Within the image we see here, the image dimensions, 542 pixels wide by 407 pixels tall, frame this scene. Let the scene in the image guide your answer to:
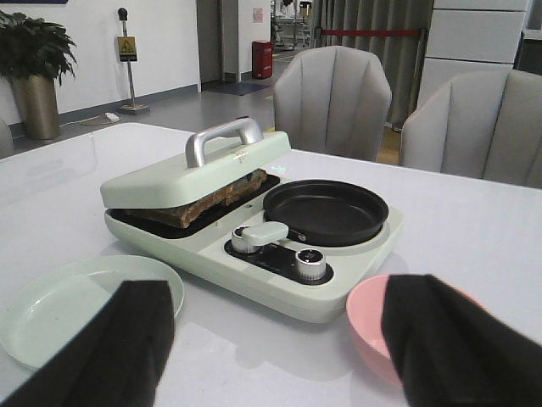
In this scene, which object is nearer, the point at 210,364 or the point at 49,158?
the point at 210,364

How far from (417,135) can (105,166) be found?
0.87m

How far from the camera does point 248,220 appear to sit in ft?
1.79

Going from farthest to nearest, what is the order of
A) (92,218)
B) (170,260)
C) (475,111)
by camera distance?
1. (475,111)
2. (92,218)
3. (170,260)

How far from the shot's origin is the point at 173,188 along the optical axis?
46.6cm

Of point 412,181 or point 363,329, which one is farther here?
point 412,181

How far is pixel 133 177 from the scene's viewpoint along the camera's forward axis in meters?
0.54

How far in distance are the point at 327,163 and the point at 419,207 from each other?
25.4 cm

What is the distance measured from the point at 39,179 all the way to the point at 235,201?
0.46 m

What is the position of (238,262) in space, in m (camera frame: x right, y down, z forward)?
(-0.035, 0.065, 0.461)

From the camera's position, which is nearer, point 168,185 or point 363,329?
point 363,329

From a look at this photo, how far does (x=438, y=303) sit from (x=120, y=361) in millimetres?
68

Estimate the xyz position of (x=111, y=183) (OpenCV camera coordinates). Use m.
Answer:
(-0.207, -0.026, 0.544)

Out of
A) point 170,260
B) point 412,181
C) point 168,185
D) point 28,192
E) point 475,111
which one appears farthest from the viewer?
point 475,111

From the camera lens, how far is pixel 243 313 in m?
0.47

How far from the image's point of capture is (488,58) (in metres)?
2.78

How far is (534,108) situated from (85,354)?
134.7 centimetres

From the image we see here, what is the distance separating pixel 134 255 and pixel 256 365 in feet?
0.85

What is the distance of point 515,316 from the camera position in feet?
1.59

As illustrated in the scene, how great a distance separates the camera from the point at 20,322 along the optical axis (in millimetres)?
445

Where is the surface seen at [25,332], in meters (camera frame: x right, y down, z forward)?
(-0.252, 0.133, 0.435)

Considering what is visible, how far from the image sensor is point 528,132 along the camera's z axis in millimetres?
1160

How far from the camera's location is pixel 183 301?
17.75 inches
